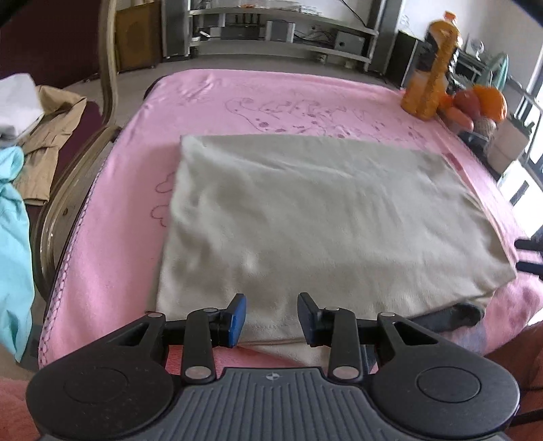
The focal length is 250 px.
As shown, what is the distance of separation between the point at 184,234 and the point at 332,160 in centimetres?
19.5

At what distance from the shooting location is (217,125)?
331 mm

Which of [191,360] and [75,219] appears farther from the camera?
[75,219]

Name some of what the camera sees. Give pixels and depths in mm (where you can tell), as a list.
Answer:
- light blue cloth (14, 244)
- tan garment (48, 149)
- wooden chair (109, 84): 310 mm
- beige garment (305, 217): 223 mm
- orange bottle (433, 68): 369 mm
- pink towel (129, 190): 241 mm

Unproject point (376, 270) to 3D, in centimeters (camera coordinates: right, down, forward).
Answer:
(8.6, 2.6, 20.0)

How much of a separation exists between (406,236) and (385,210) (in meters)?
0.035

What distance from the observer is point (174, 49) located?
1.597 m

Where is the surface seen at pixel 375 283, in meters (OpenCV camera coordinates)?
(0.083, 0.036, 0.193)

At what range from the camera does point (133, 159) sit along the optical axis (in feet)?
0.893

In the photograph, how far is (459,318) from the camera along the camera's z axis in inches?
7.01

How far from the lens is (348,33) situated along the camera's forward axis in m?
1.603

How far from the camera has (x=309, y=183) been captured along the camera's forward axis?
0.817 feet

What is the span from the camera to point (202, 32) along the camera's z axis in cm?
155.4

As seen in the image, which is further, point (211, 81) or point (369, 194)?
point (211, 81)

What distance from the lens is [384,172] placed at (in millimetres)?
294

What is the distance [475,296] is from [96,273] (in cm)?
37.0

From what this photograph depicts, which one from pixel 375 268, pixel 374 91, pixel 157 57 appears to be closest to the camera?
pixel 375 268

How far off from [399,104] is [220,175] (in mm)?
523
